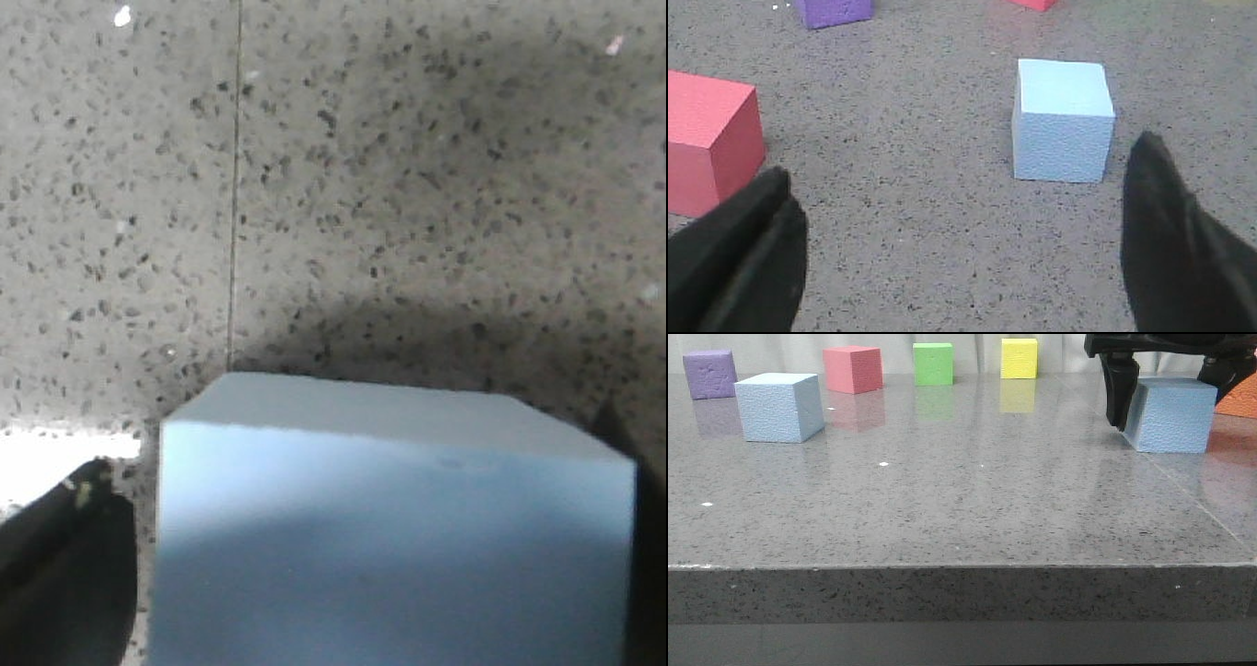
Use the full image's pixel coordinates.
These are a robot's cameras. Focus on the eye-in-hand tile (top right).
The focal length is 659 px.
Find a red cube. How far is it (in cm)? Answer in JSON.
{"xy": [689, 142], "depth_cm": 36.7}
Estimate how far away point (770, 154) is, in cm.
45.2
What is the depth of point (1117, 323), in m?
0.361
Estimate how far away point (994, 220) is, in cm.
41.5
